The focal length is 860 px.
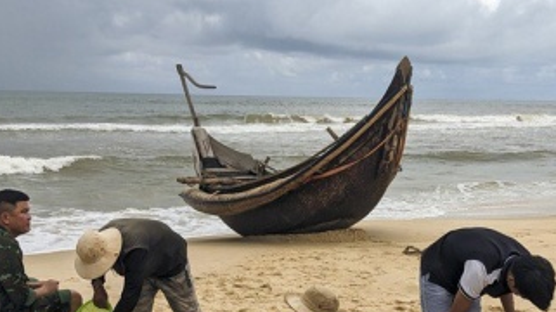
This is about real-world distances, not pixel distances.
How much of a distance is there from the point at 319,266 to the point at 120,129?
3054cm

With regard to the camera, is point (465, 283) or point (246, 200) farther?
point (246, 200)

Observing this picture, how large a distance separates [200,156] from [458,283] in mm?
9678

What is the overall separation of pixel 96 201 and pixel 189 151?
1269cm

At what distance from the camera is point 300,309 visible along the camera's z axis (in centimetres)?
490

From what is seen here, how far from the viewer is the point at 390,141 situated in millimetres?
11874

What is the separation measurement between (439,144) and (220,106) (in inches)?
1616

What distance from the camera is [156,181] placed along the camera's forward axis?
2029cm

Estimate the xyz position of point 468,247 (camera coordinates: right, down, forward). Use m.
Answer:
(1.04, 0.50, 4.63)

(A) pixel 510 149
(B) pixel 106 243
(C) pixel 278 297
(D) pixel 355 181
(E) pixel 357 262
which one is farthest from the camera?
(A) pixel 510 149

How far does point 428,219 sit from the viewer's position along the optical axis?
1456 centimetres

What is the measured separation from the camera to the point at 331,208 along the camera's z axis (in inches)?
477

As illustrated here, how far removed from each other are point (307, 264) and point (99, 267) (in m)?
4.79

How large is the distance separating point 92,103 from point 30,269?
216 feet

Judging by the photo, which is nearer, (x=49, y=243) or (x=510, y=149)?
(x=49, y=243)

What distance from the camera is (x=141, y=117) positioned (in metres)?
49.7

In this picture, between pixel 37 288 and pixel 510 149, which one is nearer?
pixel 37 288

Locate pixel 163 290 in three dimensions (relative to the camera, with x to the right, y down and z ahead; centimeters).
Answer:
(-81, 96, 618)

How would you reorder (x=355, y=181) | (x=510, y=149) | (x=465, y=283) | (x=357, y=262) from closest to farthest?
(x=465, y=283)
(x=357, y=262)
(x=355, y=181)
(x=510, y=149)

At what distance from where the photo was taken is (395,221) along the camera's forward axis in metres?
14.3

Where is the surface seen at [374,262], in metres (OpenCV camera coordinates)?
(1.15, 1.26, 10.11)

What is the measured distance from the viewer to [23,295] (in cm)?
561

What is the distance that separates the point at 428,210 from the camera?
15883mm
